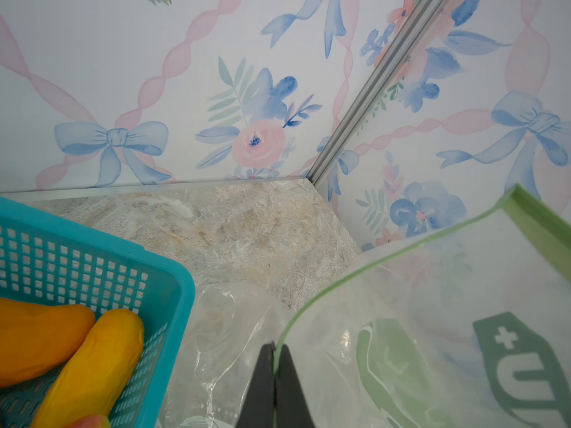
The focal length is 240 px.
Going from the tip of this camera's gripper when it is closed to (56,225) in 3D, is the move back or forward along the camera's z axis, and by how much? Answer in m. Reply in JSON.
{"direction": "forward", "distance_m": 0.115}

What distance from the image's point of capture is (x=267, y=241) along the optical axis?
475 millimetres

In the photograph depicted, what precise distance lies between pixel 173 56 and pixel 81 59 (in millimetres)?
103

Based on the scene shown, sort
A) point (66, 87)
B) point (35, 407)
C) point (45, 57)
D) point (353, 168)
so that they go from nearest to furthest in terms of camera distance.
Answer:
1. point (35, 407)
2. point (45, 57)
3. point (66, 87)
4. point (353, 168)

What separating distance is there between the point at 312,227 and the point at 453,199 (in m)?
0.29

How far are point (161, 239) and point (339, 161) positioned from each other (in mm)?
504

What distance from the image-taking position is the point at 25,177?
0.32 m

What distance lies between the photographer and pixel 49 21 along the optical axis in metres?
0.23

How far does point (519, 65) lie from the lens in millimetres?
423

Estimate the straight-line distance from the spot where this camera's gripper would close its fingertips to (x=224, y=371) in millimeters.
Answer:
254

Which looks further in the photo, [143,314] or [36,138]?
[36,138]

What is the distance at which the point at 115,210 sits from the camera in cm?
36.0

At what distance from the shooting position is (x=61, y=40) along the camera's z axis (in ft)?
0.81

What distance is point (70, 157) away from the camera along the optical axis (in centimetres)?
33.3

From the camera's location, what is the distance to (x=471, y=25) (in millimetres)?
458

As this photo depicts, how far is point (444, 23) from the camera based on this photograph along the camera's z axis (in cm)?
48.4

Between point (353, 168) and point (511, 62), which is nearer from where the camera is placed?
point (511, 62)

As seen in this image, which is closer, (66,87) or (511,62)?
(66,87)

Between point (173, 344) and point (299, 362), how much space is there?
8.43 inches

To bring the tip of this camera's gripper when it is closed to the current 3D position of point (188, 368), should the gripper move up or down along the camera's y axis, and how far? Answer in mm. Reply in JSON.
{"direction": "down", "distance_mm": 122}

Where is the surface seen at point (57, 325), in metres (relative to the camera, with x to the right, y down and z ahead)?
(-0.214, 0.098, 0.213)

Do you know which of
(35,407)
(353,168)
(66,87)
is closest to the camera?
(35,407)

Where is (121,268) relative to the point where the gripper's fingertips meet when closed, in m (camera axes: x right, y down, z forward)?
(-0.160, -0.001, 0.137)

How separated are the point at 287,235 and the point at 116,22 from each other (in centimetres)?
39.9

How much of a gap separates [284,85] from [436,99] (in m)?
0.32

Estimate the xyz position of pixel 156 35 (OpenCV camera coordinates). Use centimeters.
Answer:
(-16.0, -20.6, 29.2)

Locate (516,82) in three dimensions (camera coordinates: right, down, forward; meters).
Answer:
(0.390, -0.208, 0.427)
